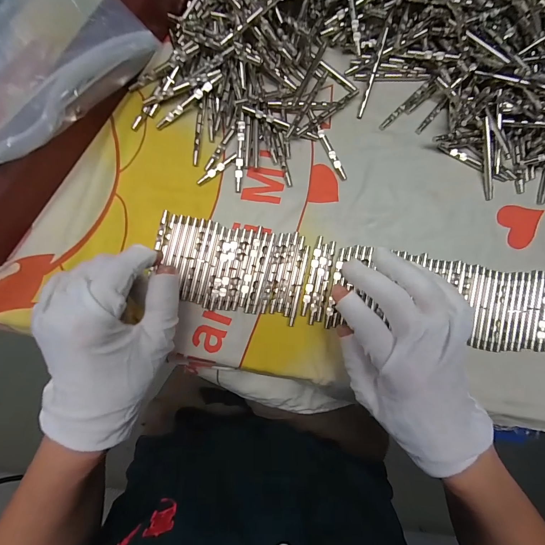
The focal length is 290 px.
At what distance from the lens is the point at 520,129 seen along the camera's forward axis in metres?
0.245

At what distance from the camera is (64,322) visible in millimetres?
153

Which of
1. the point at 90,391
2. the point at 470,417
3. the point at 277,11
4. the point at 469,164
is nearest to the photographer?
the point at 90,391

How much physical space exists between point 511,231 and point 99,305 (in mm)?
326

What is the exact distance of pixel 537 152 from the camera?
24.1 centimetres

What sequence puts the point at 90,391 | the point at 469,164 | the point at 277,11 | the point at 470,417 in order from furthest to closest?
the point at 469,164 → the point at 277,11 → the point at 470,417 → the point at 90,391

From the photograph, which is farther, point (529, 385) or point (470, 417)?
point (529, 385)

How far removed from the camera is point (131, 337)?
0.175 m

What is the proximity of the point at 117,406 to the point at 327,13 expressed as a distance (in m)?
0.339

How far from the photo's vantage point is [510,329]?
24.4 centimetres

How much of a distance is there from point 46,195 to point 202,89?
15.6 centimetres

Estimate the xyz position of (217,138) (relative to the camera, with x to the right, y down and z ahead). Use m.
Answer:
(-0.047, -0.116, 0.246)

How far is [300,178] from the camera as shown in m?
0.247

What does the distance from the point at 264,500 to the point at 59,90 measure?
305 mm

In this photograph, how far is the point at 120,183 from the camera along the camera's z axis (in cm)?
24.1

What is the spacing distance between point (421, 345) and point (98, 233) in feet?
0.828

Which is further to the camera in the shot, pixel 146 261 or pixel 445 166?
pixel 445 166

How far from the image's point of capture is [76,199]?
0.763 feet

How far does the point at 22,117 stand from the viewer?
0.645 ft

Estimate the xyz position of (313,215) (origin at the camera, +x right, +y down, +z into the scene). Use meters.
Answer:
(0.035, -0.050, 0.247)

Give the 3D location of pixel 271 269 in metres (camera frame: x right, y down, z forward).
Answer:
(-0.001, -0.002, 0.239)

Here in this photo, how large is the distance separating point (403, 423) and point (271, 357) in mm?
103

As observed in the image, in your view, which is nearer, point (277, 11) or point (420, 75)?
point (277, 11)
